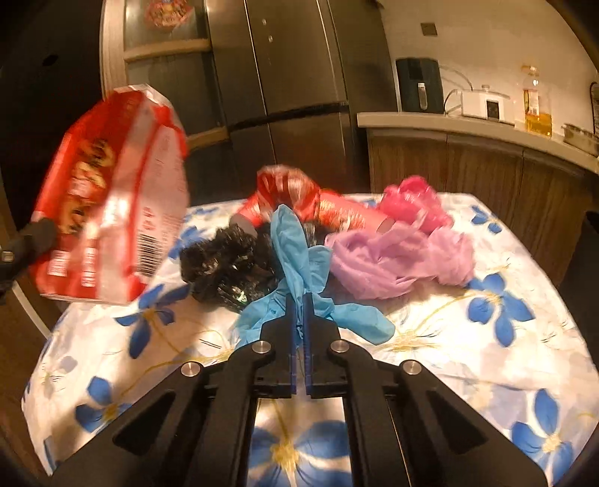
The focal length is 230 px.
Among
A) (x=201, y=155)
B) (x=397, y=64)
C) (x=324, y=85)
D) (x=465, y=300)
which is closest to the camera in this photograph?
(x=465, y=300)

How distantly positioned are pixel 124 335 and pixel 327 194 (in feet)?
0.885

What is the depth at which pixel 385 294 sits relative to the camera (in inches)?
6.46

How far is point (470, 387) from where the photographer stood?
0.341 feet

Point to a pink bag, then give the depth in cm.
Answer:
[412, 202], 21.9 cm

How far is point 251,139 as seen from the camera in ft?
3.346

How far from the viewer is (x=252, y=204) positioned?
0.972 ft

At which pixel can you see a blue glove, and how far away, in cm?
(300, 259), 12.6 cm

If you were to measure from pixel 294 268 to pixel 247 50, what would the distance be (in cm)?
109.5

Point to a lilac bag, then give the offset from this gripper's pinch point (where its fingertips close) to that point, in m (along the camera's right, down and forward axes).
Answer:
(401, 259), offset (0.079, -0.026, 0.039)

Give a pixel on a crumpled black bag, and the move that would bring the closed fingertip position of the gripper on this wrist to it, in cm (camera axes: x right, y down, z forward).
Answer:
[221,262], offset (-7.8, -2.0, 9.3)

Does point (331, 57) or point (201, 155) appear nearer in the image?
point (331, 57)

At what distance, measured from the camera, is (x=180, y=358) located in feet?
0.520

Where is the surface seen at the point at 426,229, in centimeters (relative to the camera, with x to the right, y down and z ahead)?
(13.3, -1.7, 21.3)

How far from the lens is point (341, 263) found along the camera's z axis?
0.538ft

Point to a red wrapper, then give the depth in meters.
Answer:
(296, 195), 0.232 meters

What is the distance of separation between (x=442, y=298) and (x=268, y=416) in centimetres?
16.9

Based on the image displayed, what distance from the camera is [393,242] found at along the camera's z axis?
0.562 ft

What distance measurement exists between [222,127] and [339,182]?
2.584ft

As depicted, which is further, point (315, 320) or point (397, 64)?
point (397, 64)

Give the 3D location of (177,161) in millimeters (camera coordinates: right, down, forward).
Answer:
(-84, -58, 136)

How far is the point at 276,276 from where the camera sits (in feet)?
0.677
